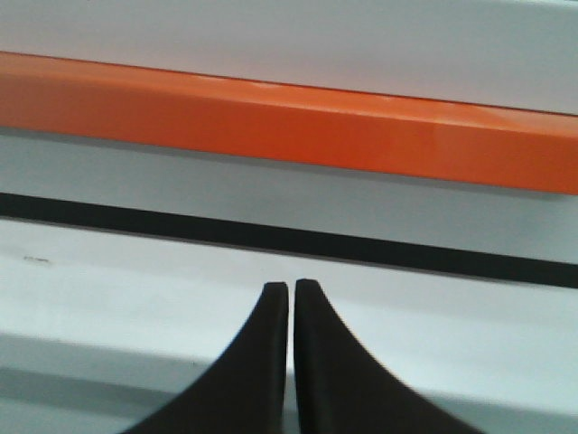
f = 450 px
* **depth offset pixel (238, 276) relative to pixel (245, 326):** 12 centimeters
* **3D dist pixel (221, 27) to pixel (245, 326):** 13 centimeters
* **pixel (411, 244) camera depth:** 21 centimeters
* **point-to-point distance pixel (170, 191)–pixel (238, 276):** 5 centimeters
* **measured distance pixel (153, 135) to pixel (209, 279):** 7 centimeters
